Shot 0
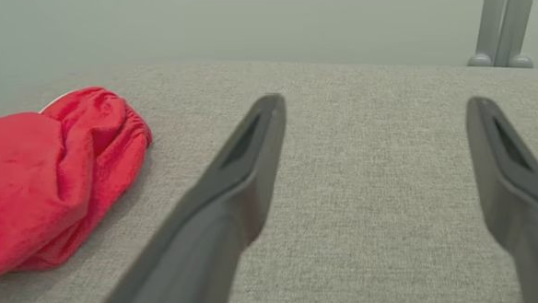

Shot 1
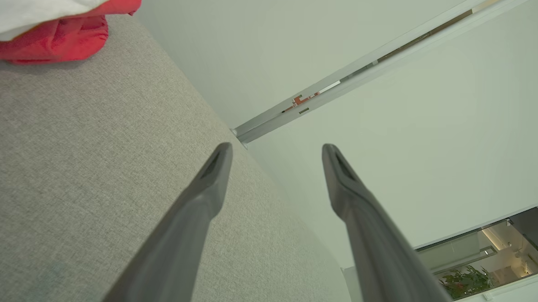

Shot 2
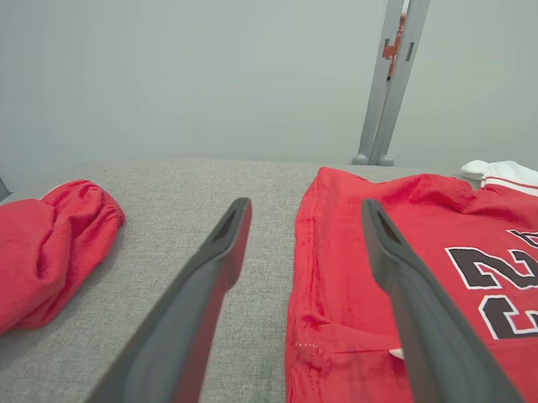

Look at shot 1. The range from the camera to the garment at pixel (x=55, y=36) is 16.6 centimetres.
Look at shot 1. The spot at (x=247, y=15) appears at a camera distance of 58.6 centimetres.
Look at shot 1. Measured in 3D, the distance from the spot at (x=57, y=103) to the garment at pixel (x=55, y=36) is 5.5 centimetres.
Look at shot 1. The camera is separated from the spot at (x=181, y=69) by 67.0 centimetres.
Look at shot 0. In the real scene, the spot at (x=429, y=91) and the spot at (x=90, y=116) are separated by 25.3 centimetres, point to point.
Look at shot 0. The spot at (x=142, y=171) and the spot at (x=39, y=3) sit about 60.2 centimetres from each other.
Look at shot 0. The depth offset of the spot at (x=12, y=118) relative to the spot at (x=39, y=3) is -43.6 centimetres.
